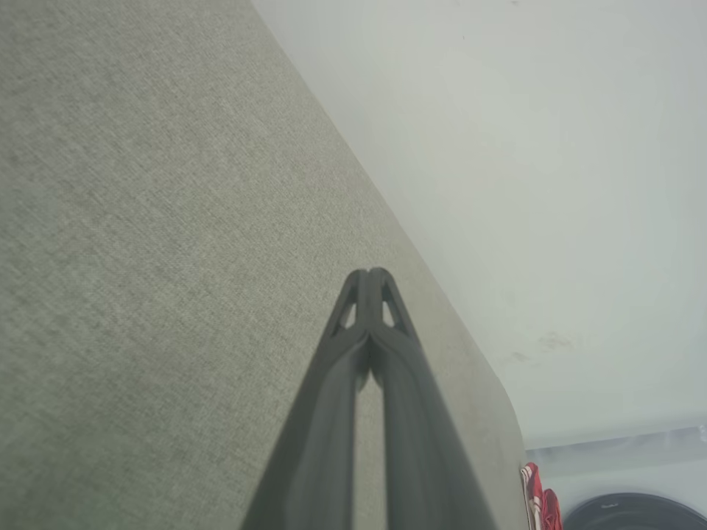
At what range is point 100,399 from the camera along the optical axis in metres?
0.14

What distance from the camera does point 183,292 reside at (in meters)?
0.18

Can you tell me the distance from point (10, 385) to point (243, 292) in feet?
0.33

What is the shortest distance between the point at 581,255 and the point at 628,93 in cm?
31.0

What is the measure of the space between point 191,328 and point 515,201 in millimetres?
614

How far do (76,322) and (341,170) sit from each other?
0.835 feet

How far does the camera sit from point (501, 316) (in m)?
0.82

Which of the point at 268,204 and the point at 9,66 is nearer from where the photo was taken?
the point at 9,66

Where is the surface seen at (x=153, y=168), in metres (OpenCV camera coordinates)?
(-0.098, -0.048, 0.184)

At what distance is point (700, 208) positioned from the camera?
57.4 cm

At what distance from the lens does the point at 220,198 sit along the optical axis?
21.2cm

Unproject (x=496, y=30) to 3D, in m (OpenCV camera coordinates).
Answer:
(0.205, -0.337, 0.482)

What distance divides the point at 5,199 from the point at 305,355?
15.6cm

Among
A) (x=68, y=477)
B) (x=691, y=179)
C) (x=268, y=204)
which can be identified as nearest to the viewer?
(x=68, y=477)

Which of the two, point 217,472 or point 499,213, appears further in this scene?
point 499,213

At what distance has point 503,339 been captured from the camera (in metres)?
0.87

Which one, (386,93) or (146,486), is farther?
(386,93)

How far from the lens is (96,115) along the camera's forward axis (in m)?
0.17

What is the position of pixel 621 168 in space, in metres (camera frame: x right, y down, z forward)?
(0.457, -0.164, 0.563)

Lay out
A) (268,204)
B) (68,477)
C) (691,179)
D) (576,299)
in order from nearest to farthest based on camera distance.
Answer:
(68,477) < (268,204) < (691,179) < (576,299)

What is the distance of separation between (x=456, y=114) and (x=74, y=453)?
1.951 feet

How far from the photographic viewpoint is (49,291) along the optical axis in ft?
0.45

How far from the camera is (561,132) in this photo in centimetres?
54.9
